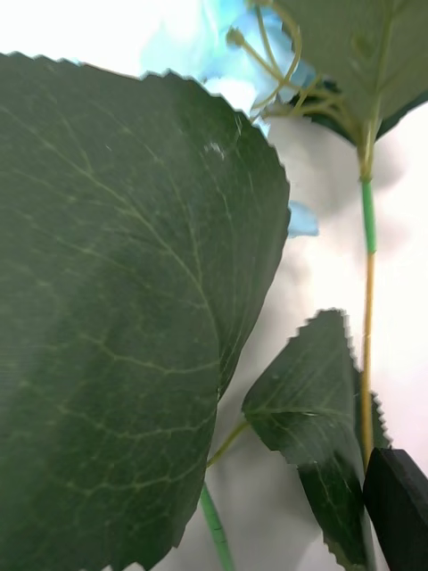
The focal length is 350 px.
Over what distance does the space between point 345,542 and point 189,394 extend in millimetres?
81

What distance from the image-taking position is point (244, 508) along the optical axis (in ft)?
0.434

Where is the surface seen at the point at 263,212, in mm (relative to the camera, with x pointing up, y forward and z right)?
(16, 79, 12)

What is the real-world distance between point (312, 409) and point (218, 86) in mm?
97

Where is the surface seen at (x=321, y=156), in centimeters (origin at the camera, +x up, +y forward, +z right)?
(7.1, 19.1, 6.0)

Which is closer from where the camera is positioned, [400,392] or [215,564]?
[215,564]

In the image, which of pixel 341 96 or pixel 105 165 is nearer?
pixel 105 165

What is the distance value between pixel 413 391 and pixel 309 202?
0.108 m

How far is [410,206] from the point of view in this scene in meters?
0.206

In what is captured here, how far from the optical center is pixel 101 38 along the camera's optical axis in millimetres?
162

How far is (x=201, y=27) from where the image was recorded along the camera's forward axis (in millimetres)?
128

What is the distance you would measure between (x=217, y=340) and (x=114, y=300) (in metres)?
0.023

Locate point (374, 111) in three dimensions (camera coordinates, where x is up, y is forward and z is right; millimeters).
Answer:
(67, 132, 62)

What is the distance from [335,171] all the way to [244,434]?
0.144 meters

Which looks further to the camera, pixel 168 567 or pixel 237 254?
pixel 168 567

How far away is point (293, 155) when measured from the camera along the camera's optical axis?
184 mm

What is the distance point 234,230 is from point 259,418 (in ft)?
0.183

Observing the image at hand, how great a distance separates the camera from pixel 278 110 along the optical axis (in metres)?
0.160

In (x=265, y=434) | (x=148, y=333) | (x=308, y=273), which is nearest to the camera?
(x=148, y=333)

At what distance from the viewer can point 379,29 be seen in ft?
0.357

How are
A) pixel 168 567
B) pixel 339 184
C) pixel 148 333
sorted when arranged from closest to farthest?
pixel 148 333, pixel 168 567, pixel 339 184

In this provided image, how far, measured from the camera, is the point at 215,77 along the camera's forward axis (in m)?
0.141

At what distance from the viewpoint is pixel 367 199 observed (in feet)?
0.486
